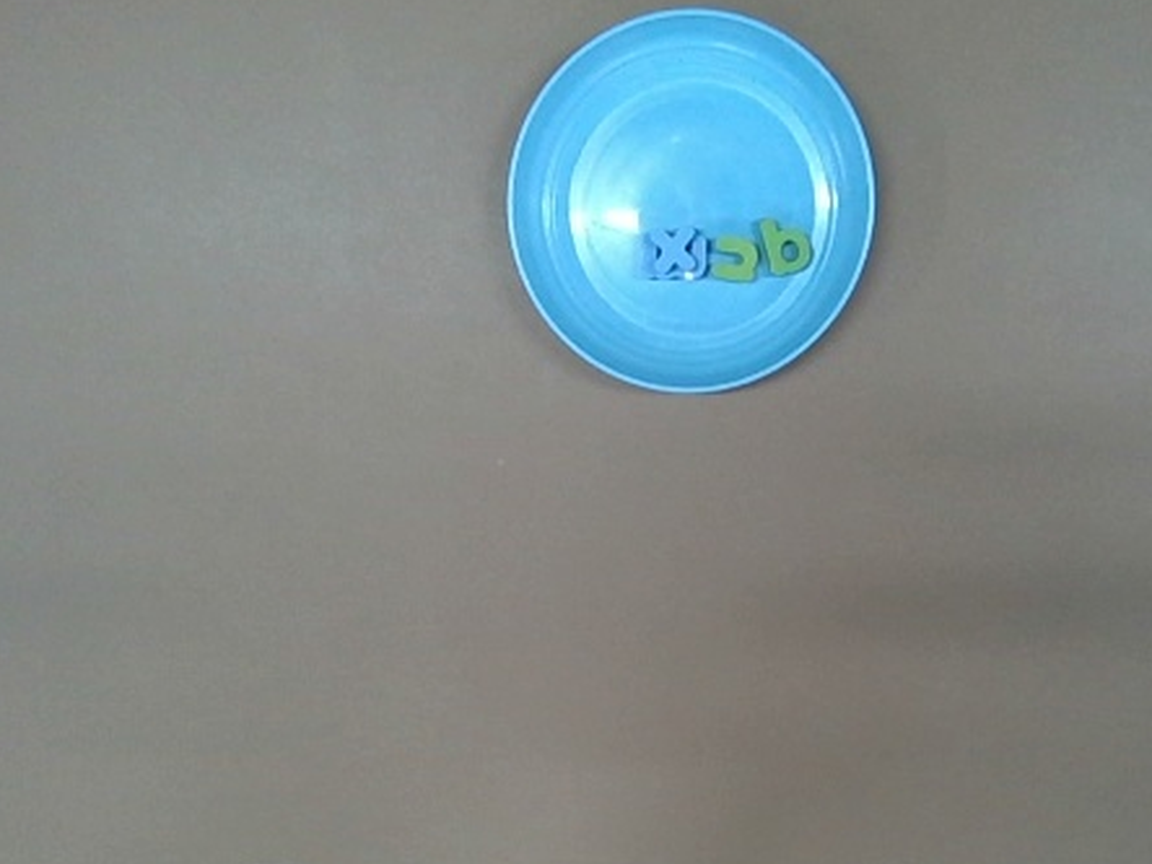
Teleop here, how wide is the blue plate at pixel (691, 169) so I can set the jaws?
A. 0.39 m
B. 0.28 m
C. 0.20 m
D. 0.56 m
C.
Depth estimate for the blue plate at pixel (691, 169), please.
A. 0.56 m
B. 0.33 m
A.
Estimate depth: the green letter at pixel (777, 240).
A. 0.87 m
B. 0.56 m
B.
